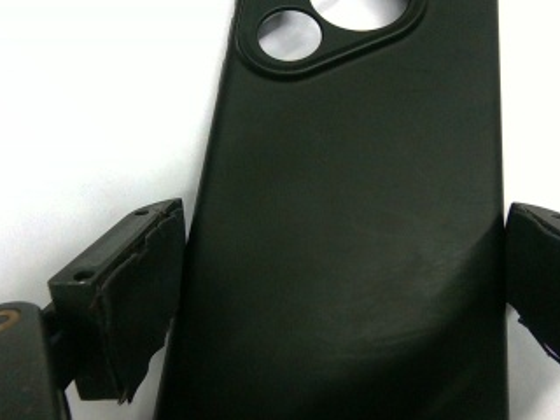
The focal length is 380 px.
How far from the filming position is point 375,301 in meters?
0.09

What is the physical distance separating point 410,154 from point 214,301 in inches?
2.33

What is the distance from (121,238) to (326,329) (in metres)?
0.05

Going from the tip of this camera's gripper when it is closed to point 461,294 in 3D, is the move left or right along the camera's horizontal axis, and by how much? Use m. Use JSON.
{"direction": "right", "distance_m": 0.022}

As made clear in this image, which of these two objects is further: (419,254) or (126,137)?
(126,137)

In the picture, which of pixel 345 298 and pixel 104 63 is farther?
pixel 104 63

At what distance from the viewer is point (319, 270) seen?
0.09 m

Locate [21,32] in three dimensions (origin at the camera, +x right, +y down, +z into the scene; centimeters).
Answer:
(-7.8, -5.4, 12.0)

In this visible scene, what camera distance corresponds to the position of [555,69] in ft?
0.35

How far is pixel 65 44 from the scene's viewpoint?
0.386 feet

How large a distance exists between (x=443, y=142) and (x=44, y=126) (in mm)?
108

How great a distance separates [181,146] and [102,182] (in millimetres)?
23

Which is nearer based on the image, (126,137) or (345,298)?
(345,298)

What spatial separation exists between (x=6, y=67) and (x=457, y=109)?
12.9cm

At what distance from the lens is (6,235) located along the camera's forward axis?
0.336 ft

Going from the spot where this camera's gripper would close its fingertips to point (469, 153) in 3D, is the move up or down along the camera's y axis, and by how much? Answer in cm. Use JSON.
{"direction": "up", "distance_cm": 2.1}

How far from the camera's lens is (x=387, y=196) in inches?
3.56

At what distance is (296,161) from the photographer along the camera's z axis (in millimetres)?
93

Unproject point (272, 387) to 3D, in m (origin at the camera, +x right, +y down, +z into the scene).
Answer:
(-0.002, 0.039, 0.084)

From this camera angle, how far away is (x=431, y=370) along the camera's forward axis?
0.08 m

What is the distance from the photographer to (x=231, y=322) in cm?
8.9

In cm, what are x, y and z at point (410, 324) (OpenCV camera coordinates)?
(2.9, 2.6, 8.3)

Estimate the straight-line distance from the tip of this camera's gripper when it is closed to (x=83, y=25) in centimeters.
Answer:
10.1

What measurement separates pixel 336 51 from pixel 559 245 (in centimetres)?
6.8

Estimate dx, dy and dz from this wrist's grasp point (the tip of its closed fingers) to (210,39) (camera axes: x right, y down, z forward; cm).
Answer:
(-3.9, -5.7, 0.2)
